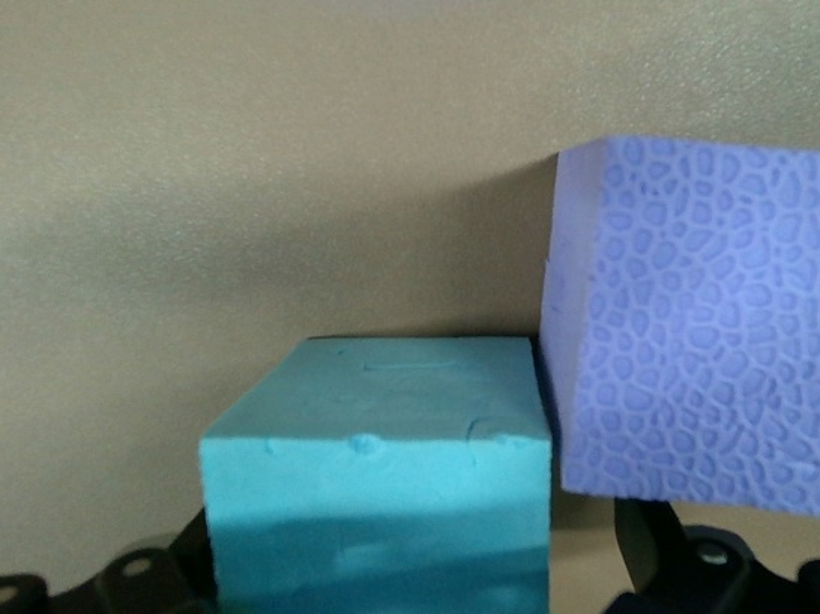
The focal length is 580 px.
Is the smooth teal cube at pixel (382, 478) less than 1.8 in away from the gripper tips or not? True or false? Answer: False
